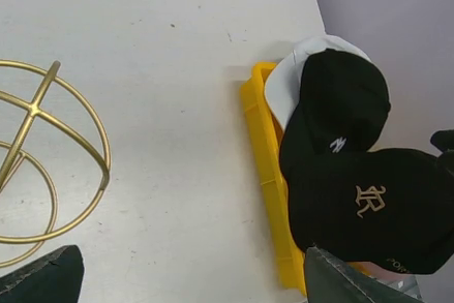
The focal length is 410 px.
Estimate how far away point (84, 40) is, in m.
0.545
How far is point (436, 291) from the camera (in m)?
0.833
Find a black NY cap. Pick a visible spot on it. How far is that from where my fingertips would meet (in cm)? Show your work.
Where the fingertips would meet: at (191, 256), depth ≈ 14.9 cm
Black NY cap: at (387, 209), depth ≈ 53.3 cm
Forward = object depth − fingertip depth = 53.3 − 14.9 = 38.4 cm
Right of the fingertips ≈ 24.4 cm
Down from the fingertips ≈ -1.8 cm
Total distance = √(forward² + right² + down²) = √(38.4² + 24.4² + (-1.8)²) = 45.5 cm
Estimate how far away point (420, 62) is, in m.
0.772
